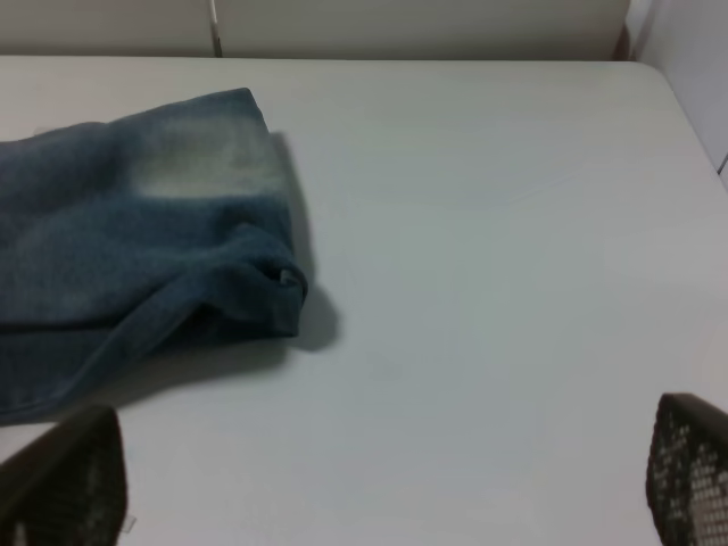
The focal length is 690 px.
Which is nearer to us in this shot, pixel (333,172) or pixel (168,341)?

Pixel (168,341)

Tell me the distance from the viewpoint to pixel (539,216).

55.0 centimetres

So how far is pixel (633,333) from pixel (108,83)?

49.8 centimetres

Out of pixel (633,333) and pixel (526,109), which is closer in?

Pixel (633,333)

